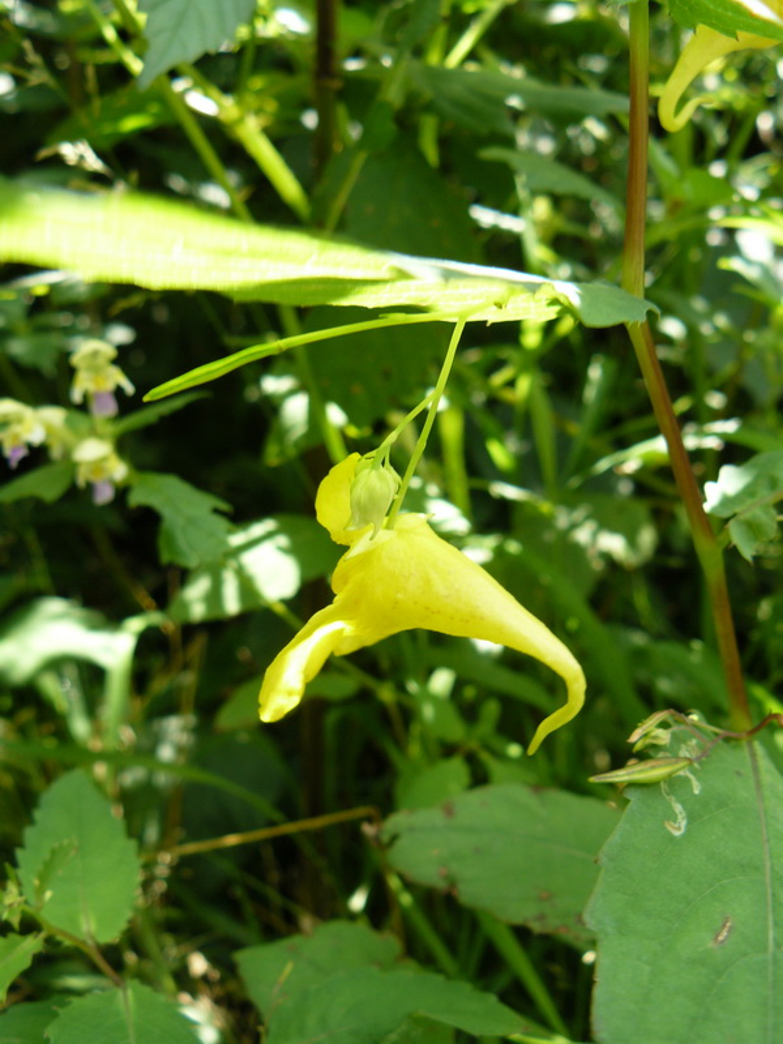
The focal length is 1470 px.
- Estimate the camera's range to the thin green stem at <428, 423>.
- 0.152 m
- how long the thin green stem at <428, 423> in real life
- 0.023 m
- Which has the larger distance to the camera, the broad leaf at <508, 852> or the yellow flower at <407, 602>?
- the broad leaf
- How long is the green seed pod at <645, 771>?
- 0.012 m
